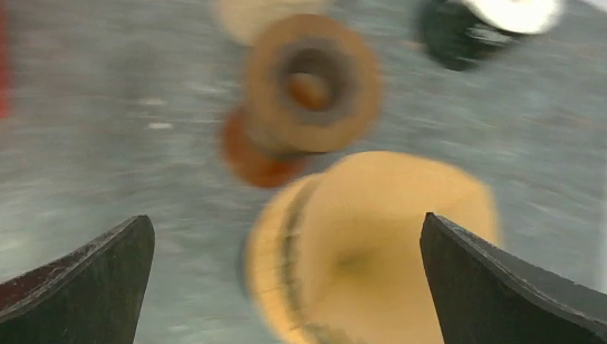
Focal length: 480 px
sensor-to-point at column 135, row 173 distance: 42.2 centimetres
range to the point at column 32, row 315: 7.9 centimetres
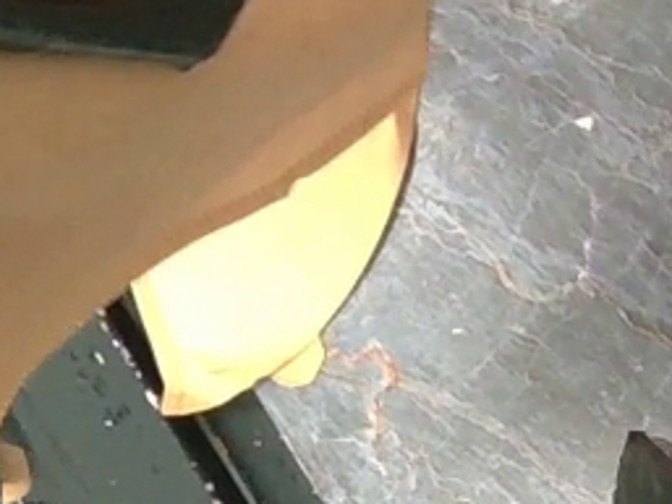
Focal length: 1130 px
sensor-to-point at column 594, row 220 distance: 30.5 centimetres
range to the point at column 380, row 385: 32.6 centimetres
